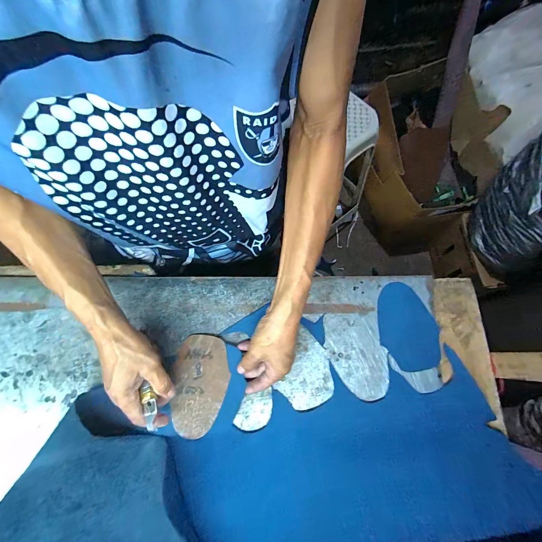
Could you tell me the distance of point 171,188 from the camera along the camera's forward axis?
27.9 cm

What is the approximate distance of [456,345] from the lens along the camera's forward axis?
0.438 meters

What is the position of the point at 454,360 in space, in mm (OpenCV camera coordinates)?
(288, 141, 435)

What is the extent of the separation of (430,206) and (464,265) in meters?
0.350

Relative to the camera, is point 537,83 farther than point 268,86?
Yes

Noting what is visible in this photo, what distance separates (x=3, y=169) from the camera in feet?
0.706

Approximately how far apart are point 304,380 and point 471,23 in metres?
1.595

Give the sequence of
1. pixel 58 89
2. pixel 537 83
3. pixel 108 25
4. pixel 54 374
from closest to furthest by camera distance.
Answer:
pixel 108 25
pixel 58 89
pixel 54 374
pixel 537 83

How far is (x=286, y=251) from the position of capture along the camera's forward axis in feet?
1.179

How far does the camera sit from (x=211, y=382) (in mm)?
409

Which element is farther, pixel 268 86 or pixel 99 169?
pixel 99 169

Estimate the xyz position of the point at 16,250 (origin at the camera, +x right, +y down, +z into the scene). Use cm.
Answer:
(-28.6, -2.3, 31.2)

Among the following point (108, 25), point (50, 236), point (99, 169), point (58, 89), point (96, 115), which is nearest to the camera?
point (108, 25)

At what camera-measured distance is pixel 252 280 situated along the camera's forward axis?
460mm

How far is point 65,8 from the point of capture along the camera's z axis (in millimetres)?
138

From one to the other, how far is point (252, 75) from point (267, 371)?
0.327 meters

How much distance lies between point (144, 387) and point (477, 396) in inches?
19.03

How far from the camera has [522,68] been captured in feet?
3.813

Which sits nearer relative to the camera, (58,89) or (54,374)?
(58,89)

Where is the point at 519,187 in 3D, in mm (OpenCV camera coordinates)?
(851, -288, 953)

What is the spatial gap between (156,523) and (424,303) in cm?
49.1

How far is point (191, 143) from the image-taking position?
250mm

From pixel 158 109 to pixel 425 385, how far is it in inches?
19.15
